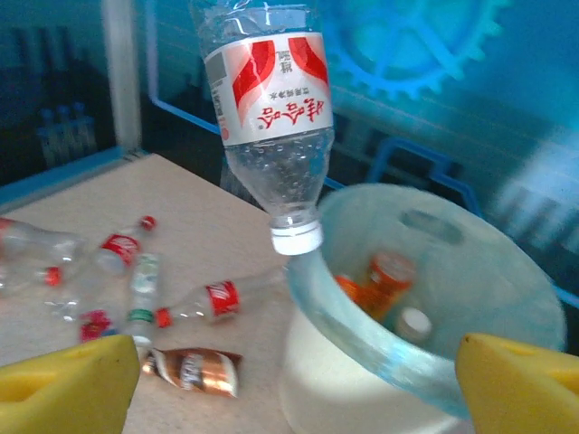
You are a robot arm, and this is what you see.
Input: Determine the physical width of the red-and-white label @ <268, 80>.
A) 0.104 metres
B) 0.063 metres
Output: B
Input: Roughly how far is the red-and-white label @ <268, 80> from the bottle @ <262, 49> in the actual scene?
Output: 0.015 metres
